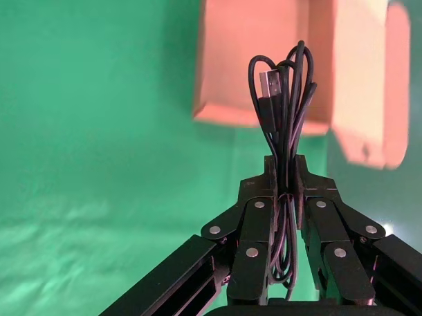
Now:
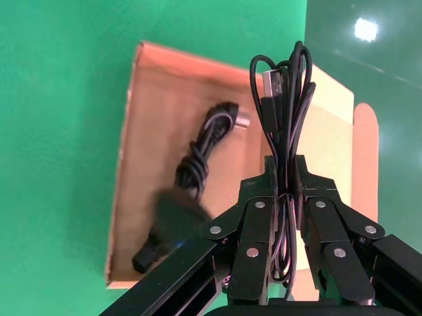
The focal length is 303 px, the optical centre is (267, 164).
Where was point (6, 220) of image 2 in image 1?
[117, 63]
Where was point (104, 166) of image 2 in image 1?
[184, 29]
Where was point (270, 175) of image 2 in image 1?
on the gripper
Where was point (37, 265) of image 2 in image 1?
[142, 102]
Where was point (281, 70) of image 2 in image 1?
on the gripper
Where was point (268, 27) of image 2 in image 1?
out of view
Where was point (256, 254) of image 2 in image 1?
on the gripper
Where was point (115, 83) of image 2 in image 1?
out of view
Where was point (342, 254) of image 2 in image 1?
on the gripper
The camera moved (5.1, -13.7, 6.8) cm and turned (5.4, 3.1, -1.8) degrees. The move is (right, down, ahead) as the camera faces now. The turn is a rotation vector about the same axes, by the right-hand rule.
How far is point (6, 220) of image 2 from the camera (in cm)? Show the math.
Match in image 1: (117, 63)
Lens distortion: small
With the camera's turn undone = (117, 63) rotated by (-5.4, -3.1, 1.8) degrees = (103, 87)
Shift in y = 87 - 220 = -133 px
Pixels from centre = 87 - 164 = -77 px
Depth = (focal length * move down - pixels from centre * move ahead) / shift = (303 * (-13.7) - (-77) * 6.8) / (-133) = (-4151.1 - (-523.6)) / (-133) = -3627.5 / (-133) = 27.3 cm
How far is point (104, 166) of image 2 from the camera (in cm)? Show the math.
Match in image 1: (184, 29)
Lens distortion: small
With the camera's turn undone = (184, 29) rotated by (-5.4, -3.1, 1.8) degrees = (173, 57)
Shift in y = 57 - 166 = -109 px
Pixels from centre = 57 - 164 = -107 px
Depth = (focal length * move down - pixels from centre * move ahead) / shift = (303 * (-13.7) - (-107) * 6.8) / (-109) = (-4151.1 - (-727.6)) / (-109) = -3423.5 / (-109) = 31.4 cm
